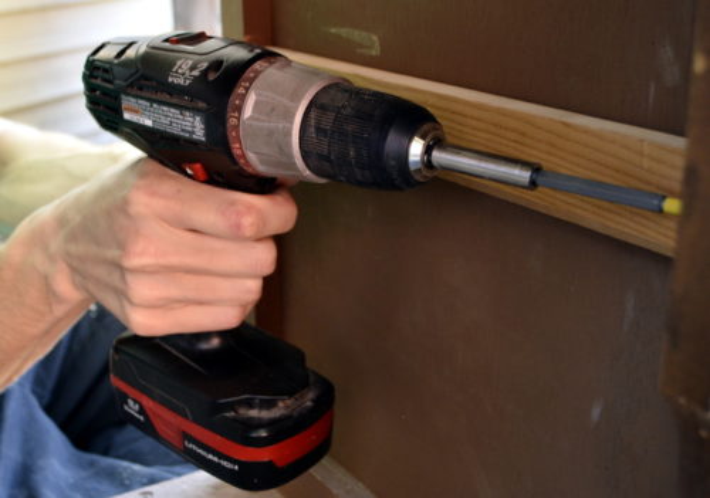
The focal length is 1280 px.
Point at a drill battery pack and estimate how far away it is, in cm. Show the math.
Position in the image: (227, 403)
Opposite edges: (111, 361), (330, 437)
Apparent size = sqrt((330 - 111)^2 + (437 - 361)^2) = 232 px
True size ≈ 14.1 cm
Depth = focal length * true size / apparent size = 1280 * 14.1 / 232 = 77.8 cm
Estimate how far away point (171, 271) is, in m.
0.75
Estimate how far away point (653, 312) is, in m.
0.59
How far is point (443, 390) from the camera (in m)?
0.73
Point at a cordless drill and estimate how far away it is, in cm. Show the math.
Position in the image: (254, 151)
Opposite edges: (216, 474), (288, 61)
Apparent size = sqrt((288 - 216)^2 + (474 - 61)^2) = 419 px
True size ≈ 23.1 cm
Depth = focal length * true size / apparent size = 1280 * 23.1 / 419 = 70.6 cm
